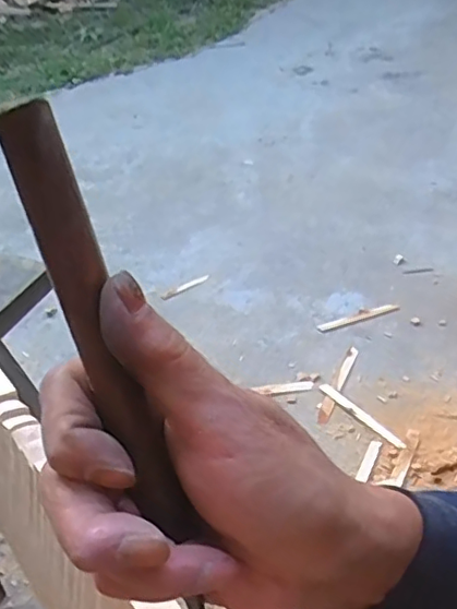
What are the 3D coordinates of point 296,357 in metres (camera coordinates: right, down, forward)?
(0.148, 0.116, 1.337)

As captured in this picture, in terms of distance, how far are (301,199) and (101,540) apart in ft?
5.592

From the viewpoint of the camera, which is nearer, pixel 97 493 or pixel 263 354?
pixel 97 493

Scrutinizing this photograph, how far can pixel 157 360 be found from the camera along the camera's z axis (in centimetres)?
19.6

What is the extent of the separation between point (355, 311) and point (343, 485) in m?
1.239

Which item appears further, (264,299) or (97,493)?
(264,299)

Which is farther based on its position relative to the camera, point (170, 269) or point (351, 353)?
point (170, 269)

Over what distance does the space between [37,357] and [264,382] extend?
514 millimetres

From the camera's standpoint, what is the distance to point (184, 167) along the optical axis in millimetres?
2215

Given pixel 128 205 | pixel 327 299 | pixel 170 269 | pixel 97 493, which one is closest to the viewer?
pixel 97 493

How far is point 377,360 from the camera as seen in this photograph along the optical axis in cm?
128.8

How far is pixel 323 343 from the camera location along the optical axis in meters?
1.349

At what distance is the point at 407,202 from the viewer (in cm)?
182.3

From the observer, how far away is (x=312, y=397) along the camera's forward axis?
4.071ft

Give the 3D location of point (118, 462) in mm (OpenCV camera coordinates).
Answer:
(-36, 51, 200)

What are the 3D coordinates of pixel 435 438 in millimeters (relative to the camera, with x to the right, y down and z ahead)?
(387, 249, 1120)

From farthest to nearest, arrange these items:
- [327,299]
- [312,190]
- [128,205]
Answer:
1. [128,205]
2. [312,190]
3. [327,299]

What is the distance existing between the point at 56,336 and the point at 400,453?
836 millimetres

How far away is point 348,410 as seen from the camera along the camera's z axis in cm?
118.5

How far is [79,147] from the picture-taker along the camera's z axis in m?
2.391

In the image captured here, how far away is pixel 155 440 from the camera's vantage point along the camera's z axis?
0.709 ft

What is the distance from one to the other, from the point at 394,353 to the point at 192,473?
45.68 inches

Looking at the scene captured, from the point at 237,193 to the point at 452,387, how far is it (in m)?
1.005
